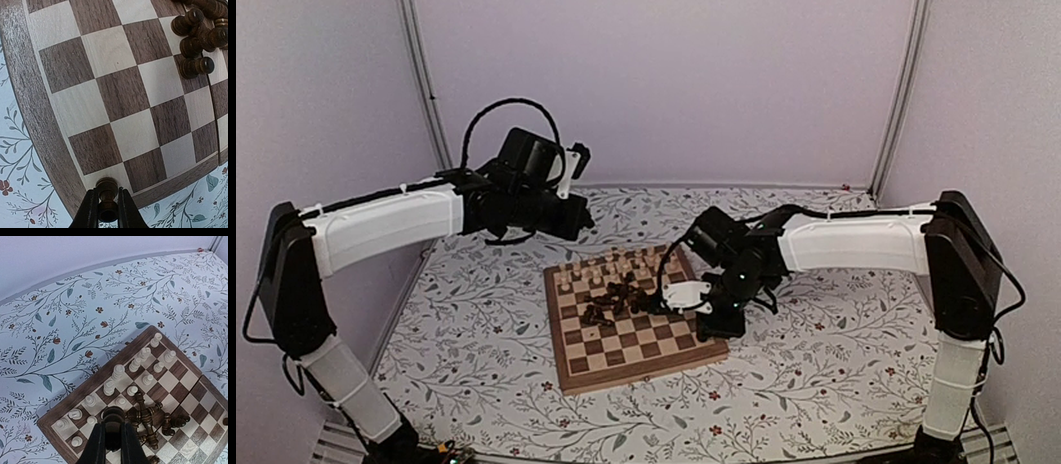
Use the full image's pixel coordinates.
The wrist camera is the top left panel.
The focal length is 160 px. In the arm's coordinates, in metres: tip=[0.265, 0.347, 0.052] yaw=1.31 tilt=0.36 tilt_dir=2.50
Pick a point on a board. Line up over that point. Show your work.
Board: at (109, 90)
Where the gripper would land: (104, 183)
Error right in the image: about 0.005 m
Error up in the image: about 0.066 m
Image right, in the arm's axes = (cos(yaw), sin(yaw)) = (cos(1.31), sin(1.31)) = (0.258, 0.966)
Image up, in the arm's axes = (-sin(yaw), cos(yaw)) = (-0.966, 0.258)
Move = error right * image right + error up * image up = 0.005 * (0.258, 0.966) + 0.066 * (-0.966, 0.258) = (-0.062, 0.022) m
Goal = tip + move = (0.265, 0.347) + (-0.062, 0.022) = (0.203, 0.369) m
Length of the move = sqrt((-0.062)^2 + 0.022^2) = 0.066 m
Lined up before the move (within 0.02 m)? 0.066 >= 0.02, so no
